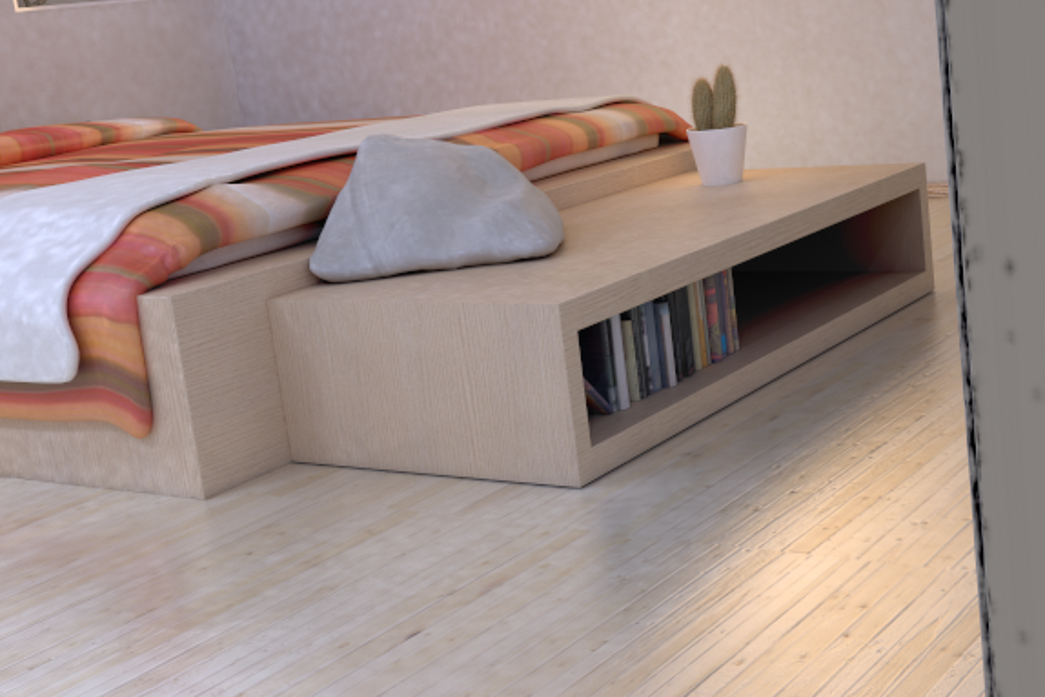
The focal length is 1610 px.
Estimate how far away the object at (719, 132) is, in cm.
378.3
